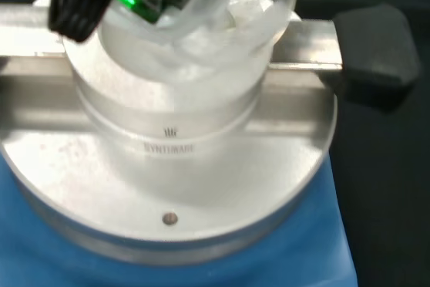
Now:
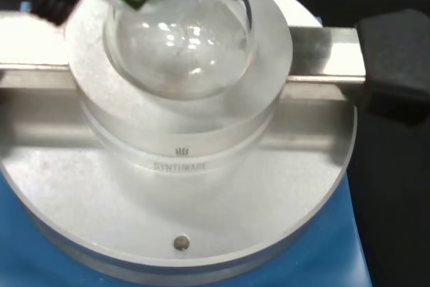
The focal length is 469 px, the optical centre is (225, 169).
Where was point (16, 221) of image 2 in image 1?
[14, 206]
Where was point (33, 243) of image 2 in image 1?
[30, 225]
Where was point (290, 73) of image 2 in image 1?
[271, 61]
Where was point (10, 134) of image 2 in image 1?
[10, 119]
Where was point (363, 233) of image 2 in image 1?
[350, 226]
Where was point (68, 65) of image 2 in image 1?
[65, 52]
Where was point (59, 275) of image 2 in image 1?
[55, 255]
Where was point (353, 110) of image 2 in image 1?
[333, 98]
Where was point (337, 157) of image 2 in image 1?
[319, 141]
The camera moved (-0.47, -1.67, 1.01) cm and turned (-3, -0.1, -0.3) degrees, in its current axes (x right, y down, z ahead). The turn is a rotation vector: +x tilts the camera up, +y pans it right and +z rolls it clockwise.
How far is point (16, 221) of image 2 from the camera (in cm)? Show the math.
Same point in image 1: (14, 206)
Lens distortion: small
Without the rotation = (14, 206) rotated by (3, 0.1, 0.3) degrees = (15, 180)
Parallax in y = 180 - 221 = -41 px
Pixels from centre = 180 - 169 = 11 px
Depth = (focal length * move down - pixels from centre * move ahead) / parallax = (469 * (-1.67) - 11 * 1.01) / (-41) = (-783.23 - 11.11) / (-41) = -794.34 / (-41) = 19.4 cm
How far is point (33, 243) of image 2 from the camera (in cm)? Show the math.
Same point in image 1: (30, 225)
Lens distortion: small
Without the rotation = (30, 225) rotated by (3, 0.1, 0.3) degrees = (32, 199)
Parallax in y = 199 - 243 = -44 px
Pixels from centre = 199 - 169 = 30 px
Depth = (focal length * move down - pixels from centre * move ahead) / parallax = (469 * (-1.67) - 30 * 1.01) / (-44) = (-783.23 - 30.3) / (-44) = -813.53 / (-44) = 18.5 cm
